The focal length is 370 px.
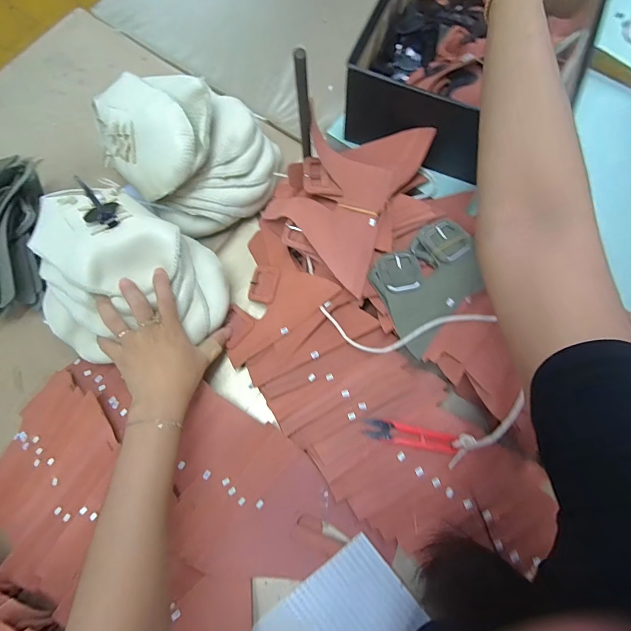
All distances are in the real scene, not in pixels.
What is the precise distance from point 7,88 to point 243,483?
28.75 inches

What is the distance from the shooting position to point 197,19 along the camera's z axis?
0.63 metres

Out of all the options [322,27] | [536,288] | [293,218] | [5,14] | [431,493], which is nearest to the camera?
[536,288]

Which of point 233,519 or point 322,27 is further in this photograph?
point 322,27

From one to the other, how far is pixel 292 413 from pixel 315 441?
0.04 m

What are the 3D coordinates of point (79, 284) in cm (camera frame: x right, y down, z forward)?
(-25.5, -3.3, 40.0)

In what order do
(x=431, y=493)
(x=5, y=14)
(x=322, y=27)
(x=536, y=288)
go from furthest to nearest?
(x=5, y=14) > (x=322, y=27) > (x=431, y=493) > (x=536, y=288)

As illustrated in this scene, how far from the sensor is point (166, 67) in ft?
1.98

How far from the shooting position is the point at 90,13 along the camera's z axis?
65.0 centimetres

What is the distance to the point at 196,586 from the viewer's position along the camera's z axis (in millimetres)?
389

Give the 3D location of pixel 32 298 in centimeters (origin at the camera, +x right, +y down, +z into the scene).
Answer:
(-36.0, -2.2, 47.1)

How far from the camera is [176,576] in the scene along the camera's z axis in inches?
15.38

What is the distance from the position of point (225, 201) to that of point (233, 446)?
30.1cm

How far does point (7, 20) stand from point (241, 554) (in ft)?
7.80

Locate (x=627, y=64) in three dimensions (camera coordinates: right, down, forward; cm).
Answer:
(43.5, -35.0, 51.7)

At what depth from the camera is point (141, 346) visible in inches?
15.45

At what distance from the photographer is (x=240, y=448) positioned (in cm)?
42.0

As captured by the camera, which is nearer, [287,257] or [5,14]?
[287,257]

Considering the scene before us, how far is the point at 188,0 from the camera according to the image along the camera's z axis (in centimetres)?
64.4

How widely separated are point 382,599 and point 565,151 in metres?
0.45

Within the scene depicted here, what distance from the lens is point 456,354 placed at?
1.307 feet

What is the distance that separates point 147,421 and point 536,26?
470mm

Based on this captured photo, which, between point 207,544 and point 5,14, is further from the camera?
point 5,14
